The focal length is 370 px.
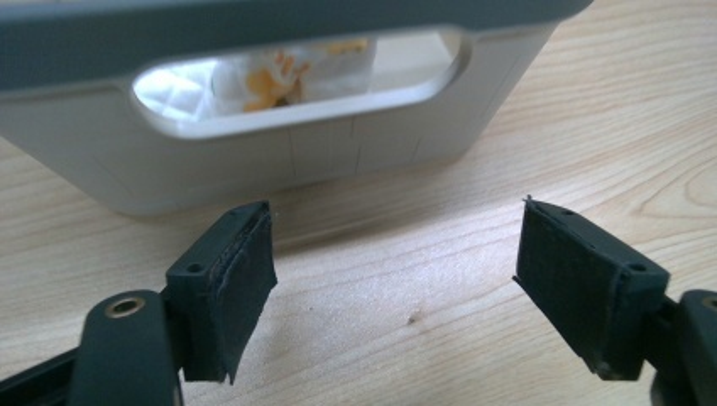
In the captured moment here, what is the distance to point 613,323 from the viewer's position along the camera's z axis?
6.9cm

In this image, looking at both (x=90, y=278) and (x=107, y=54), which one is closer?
(x=107, y=54)

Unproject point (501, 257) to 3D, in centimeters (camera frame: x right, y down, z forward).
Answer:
(5.8, 2.2, 14.8)

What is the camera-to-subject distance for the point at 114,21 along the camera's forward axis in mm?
67

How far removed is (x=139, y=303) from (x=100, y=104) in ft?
0.16

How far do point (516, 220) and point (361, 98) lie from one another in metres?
0.09

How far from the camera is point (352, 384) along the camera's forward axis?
0.402ft

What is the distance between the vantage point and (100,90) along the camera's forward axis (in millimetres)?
79

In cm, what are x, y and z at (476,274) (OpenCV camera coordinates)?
(4.6, 2.8, 14.4)

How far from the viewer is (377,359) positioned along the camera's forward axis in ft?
0.42

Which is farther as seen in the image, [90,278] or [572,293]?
[90,278]

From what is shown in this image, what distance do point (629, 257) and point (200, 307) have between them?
0.08m

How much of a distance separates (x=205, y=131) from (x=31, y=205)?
99 millimetres

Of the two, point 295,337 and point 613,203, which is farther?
point 613,203

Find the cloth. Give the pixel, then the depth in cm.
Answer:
(273,80), 11.7 cm

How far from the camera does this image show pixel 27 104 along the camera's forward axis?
0.08 metres

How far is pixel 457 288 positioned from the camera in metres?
0.14

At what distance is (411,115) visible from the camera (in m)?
0.12
